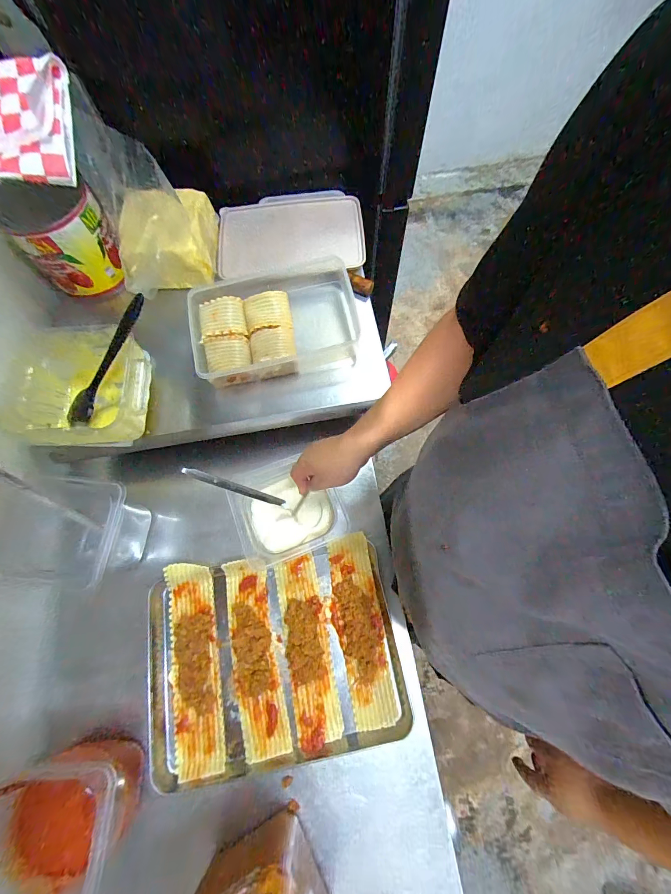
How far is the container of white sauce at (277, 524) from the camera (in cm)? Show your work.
Edge pixels: (239, 538), (339, 502)
Actual span ≈ 19.1 cm
Span in pixels = √((339 - 239)² + (538 - 502)²) = 106 px
Focal length ≈ 340 px
Distance from the camera = focal length · actual span / span in pixels = 340 · 19.1 / 106 = 61.3 cm
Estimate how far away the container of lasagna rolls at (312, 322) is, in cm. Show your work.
Edge pixels: (190, 342), (356, 310)
Actual span ≈ 31.2 cm
Span in pixels = √((356 - 190)² + (342 - 310)²) = 169 px
Distance from the camera = focal length · actual span / span in pixels = 340 · 31.2 / 169 = 62.8 cm
